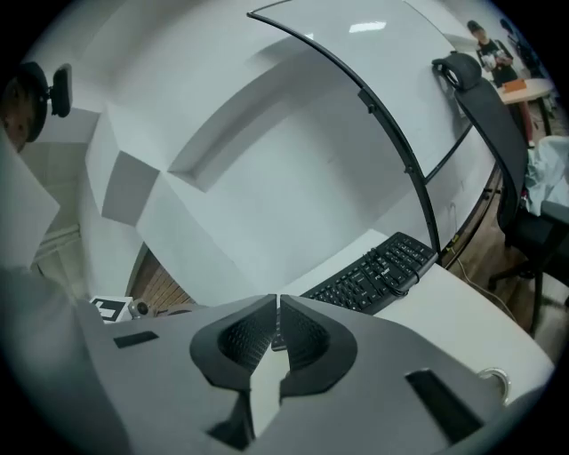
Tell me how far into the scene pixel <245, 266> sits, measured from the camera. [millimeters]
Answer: ~555 mm
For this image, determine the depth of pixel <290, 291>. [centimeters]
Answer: ~49.2 cm
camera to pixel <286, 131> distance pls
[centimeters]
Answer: ~52.0 cm
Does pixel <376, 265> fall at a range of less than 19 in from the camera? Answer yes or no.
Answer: yes
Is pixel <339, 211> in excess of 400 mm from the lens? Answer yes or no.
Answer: yes
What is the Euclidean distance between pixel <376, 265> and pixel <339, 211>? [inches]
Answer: ~14.7 in
